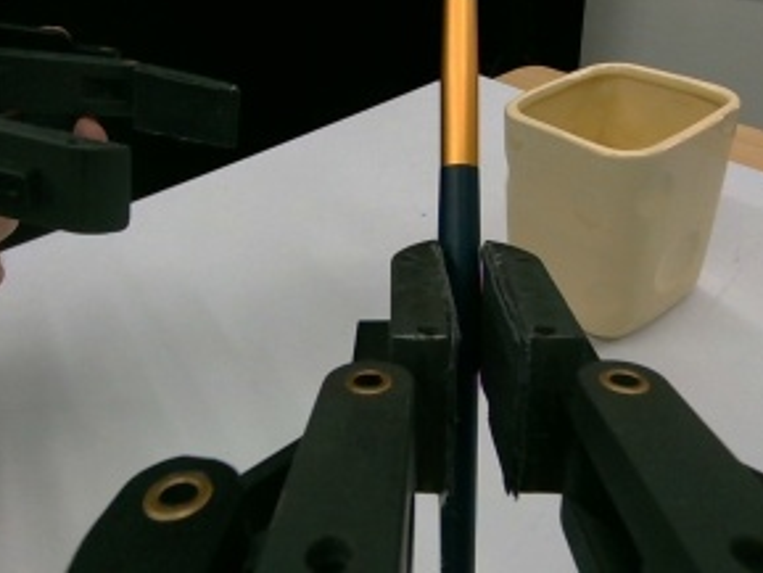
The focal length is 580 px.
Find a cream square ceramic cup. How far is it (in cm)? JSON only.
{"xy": [619, 133], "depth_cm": 30.9}
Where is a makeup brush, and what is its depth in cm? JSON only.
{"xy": [460, 188], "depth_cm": 8.9}
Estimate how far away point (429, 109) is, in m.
0.54
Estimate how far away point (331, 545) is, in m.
0.05
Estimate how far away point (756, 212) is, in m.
0.36
